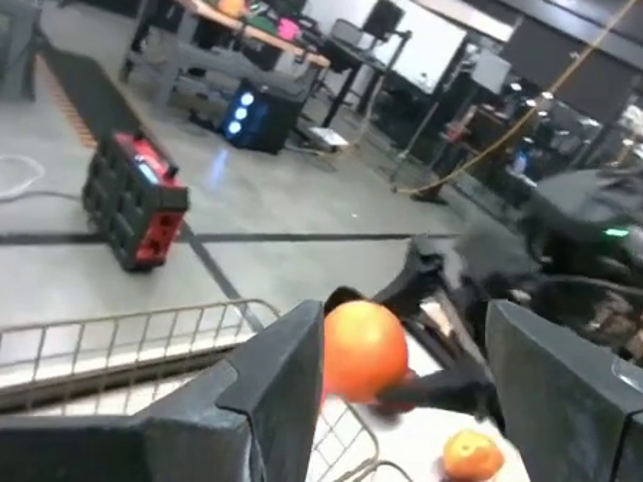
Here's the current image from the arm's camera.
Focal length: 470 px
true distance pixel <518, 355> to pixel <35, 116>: 10 feet
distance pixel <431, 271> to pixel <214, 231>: 7 feet
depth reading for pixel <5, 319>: 5 feet
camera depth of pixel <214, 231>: 8 feet
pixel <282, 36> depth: 12 feet
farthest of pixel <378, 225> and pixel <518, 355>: Pixel <378, 225>
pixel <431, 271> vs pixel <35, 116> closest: Pixel <431, 271>
